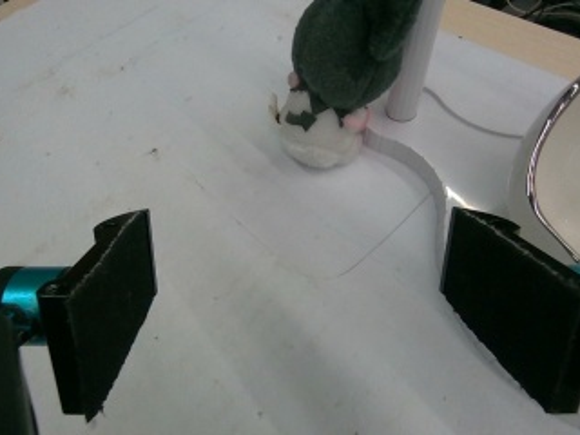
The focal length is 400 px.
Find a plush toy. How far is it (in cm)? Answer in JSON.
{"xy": [352, 31], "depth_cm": 18.9}
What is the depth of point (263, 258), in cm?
23.4
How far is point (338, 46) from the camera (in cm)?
19.2
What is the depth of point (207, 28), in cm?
37.3
